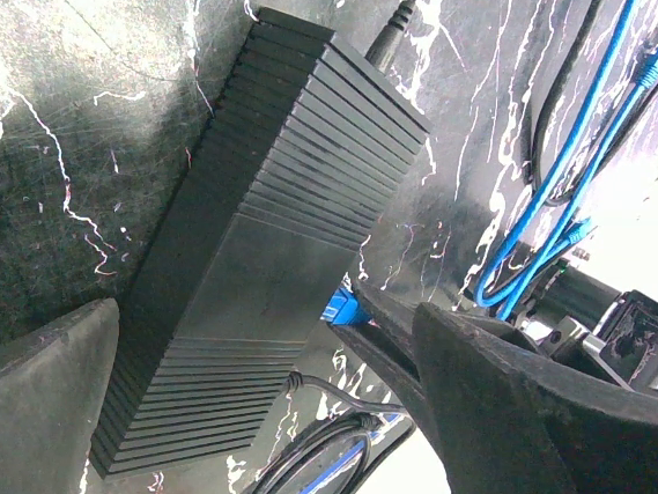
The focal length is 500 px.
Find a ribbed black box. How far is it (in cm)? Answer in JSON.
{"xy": [315, 133], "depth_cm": 13.3}
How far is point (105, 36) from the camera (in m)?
0.112
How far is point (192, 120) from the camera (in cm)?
13.7
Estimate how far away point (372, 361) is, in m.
0.201
